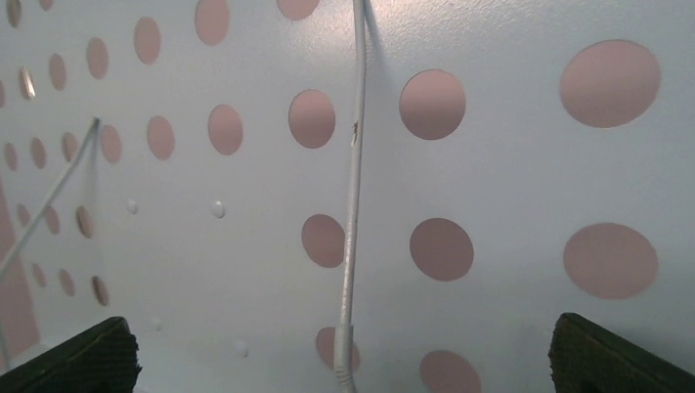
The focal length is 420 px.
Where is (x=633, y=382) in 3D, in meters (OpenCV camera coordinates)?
(0.047, 0.031, 0.070)

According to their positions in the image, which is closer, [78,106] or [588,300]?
[588,300]

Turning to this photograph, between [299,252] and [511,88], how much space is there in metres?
0.091

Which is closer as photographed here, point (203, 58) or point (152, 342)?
point (203, 58)

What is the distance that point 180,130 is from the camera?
17.9 centimetres

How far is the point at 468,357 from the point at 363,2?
0.112m

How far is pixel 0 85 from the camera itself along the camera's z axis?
0.265m

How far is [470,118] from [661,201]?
0.155ft

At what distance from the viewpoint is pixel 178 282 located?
0.201 metres

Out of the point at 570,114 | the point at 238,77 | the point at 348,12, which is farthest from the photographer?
the point at 238,77

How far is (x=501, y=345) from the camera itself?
12.2 centimetres

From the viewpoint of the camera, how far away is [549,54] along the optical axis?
3.97 inches

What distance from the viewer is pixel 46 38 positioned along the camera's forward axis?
22.5 cm

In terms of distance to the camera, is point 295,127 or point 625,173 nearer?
point 625,173

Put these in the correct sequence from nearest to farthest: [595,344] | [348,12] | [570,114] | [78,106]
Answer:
[595,344] → [570,114] → [348,12] → [78,106]

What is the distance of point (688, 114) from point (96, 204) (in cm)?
25.5

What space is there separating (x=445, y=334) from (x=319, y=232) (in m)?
0.054

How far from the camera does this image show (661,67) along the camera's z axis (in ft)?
0.296

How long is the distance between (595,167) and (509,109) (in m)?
0.025

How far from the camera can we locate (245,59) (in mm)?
153

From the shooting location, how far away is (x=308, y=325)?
16.1 cm

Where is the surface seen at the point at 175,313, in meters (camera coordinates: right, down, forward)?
(-0.086, 0.058, 0.208)

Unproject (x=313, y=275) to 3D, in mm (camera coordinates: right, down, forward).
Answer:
(-13, 29, 155)
